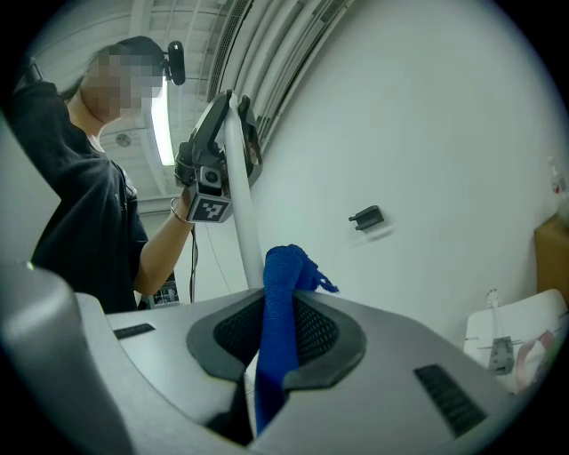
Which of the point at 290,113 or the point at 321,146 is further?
the point at 290,113

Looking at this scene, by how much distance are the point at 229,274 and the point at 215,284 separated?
0.313 metres

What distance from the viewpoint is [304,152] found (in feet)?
3.913

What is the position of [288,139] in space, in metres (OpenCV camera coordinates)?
(0.082, -0.950, 1.384)

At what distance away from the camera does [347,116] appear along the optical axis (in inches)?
29.73

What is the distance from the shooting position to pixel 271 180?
180.6 cm

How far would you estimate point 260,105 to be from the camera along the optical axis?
117.6cm

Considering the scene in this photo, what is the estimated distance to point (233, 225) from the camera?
269.0 centimetres

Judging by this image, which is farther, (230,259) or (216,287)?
(230,259)

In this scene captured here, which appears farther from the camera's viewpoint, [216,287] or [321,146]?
[216,287]

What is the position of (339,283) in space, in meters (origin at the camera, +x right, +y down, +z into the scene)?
(0.474, 0.499, 0.993)

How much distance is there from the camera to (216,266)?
7.284 feet

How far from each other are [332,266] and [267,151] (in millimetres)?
1744

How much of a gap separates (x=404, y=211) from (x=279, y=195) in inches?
52.19

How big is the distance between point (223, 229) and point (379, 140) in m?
2.682

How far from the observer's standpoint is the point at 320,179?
3.526ft

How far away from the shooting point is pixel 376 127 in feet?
2.003
